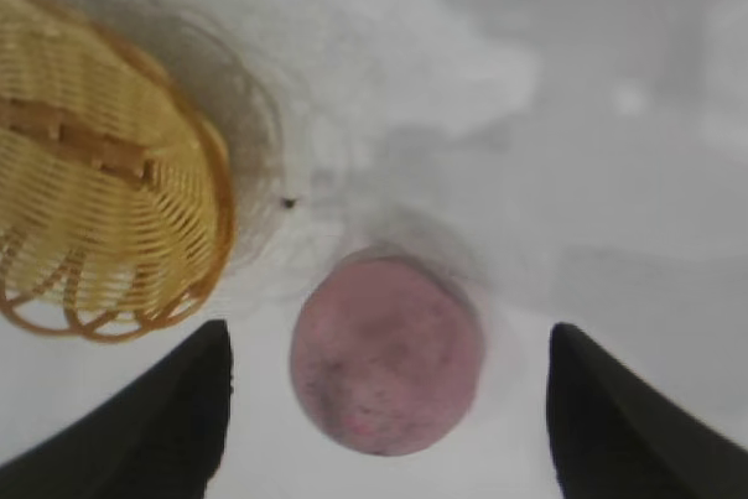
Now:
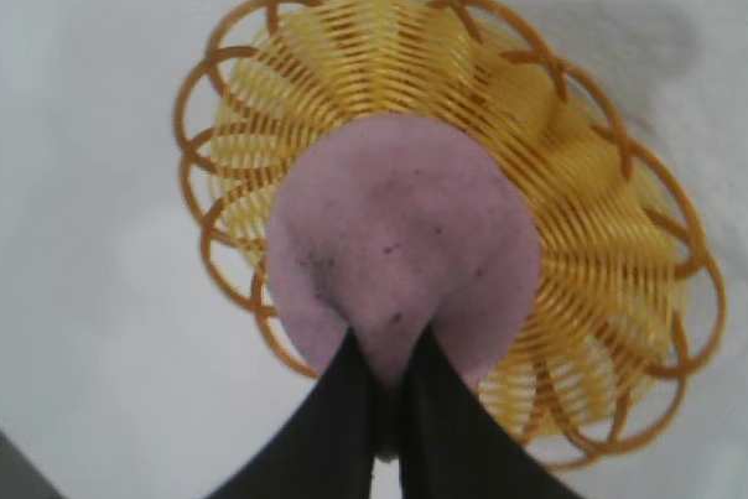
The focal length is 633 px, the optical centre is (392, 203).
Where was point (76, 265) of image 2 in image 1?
out of view
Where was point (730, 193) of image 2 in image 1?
[275, 48]
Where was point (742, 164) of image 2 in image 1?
[273, 18]
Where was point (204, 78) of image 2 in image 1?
out of view
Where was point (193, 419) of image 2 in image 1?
out of view
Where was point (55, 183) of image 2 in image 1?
out of view
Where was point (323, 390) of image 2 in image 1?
on the gripper
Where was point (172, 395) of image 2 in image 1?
out of view
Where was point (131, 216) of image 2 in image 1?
out of view
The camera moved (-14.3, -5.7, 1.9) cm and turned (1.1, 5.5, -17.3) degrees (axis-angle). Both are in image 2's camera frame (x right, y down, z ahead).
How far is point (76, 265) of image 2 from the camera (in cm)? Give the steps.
Same point in image 1: out of view, so can't triangulate
Estimated depth ≈ 26.4 cm
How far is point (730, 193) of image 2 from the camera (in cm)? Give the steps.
Same point in image 1: (275, 48)
Lens distortion: small
With the camera's turn undone = (275, 48) rotated by (-1.1, -5.5, 17.3) degrees = (263, 21)
Parallax in x = 263 − 730 = -467 px
Pixels from centre = 263 − 392 = -129 px
Depth = (focal length × move right − pixels from centre × move ahead) ÷ parallax = (633 × (-14.3) − (-129) × 1.9) ÷ (-467) = (-9051.9 − (-245.1)) ÷ (-467) = -8806.8 ÷ (-467) = 18.9 cm
